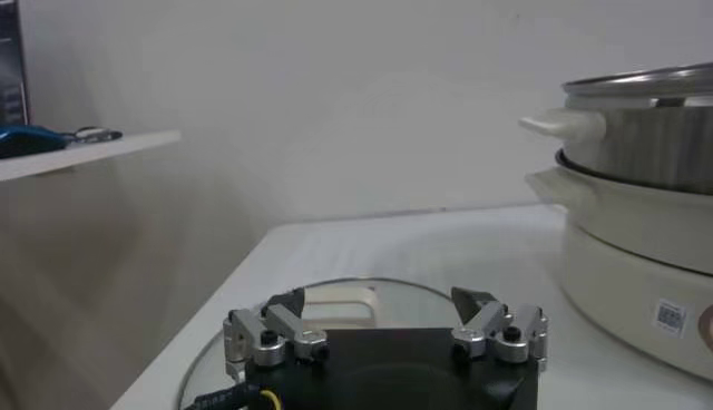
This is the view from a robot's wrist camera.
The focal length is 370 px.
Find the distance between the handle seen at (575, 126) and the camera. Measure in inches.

The handle seen at (575, 126) sits about 11.3 inches away.

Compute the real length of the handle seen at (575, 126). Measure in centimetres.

Around 7.7 centimetres, longest side.

